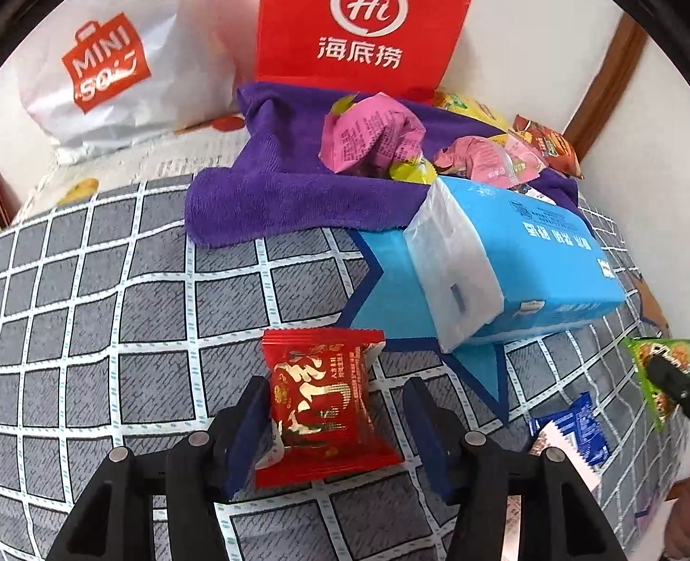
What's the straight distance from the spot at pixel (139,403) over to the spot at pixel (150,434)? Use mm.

15

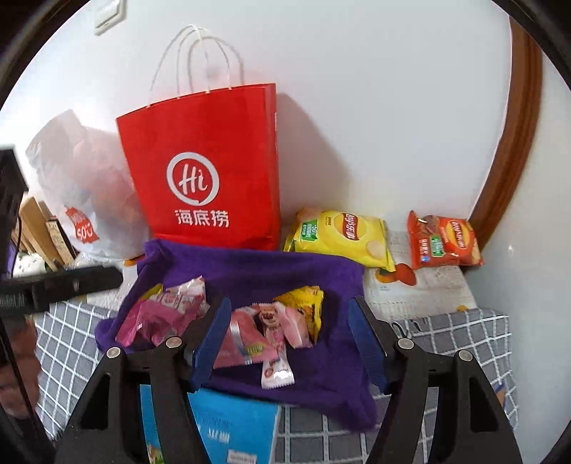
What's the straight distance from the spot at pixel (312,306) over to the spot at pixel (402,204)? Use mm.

300

